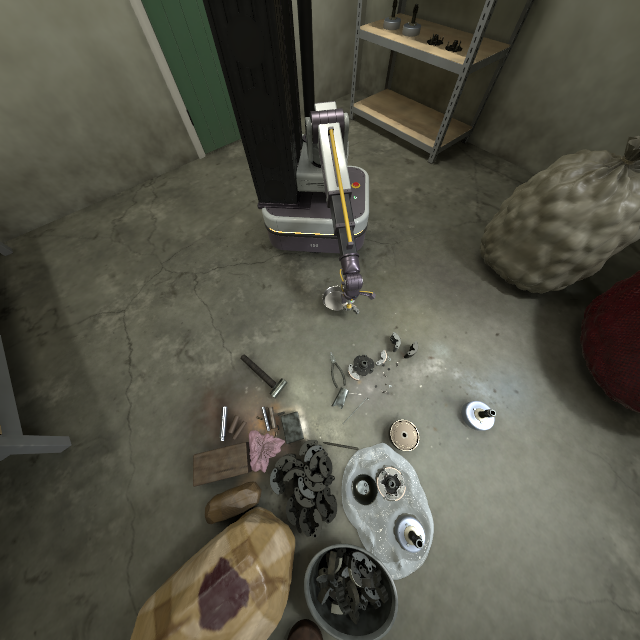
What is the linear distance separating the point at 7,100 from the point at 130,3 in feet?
2.574

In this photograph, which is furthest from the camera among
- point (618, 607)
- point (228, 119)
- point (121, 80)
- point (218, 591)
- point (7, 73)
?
point (228, 119)

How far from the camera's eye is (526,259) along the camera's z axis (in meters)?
1.103

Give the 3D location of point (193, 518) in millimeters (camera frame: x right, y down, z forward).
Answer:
(-457, 717, 868)

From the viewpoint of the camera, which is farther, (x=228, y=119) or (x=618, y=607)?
(x=228, y=119)

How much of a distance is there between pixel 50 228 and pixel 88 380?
120.9cm

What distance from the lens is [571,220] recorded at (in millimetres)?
922

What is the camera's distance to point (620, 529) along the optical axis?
829mm

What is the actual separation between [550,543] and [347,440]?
74.2cm

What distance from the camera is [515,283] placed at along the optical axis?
1.239 m

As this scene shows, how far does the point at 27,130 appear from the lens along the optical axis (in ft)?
4.226

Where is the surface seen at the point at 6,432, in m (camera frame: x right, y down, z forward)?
(-1.067, 0.383, 0.818)

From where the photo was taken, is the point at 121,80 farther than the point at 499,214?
Yes

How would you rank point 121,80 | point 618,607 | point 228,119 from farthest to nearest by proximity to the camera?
point 228,119 > point 121,80 > point 618,607

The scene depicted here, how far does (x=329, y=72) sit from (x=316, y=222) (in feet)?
6.162

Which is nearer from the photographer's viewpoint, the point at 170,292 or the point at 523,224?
the point at 523,224

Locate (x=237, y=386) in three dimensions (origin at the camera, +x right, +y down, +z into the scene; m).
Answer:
(-0.370, 0.299, 1.079)

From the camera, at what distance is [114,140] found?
60.00 inches

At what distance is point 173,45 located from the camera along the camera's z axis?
1413 mm

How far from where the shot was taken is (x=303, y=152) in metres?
1.178

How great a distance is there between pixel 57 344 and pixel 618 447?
2.511 meters

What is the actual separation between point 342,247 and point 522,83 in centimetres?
177.7

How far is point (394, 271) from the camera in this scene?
4.431 ft
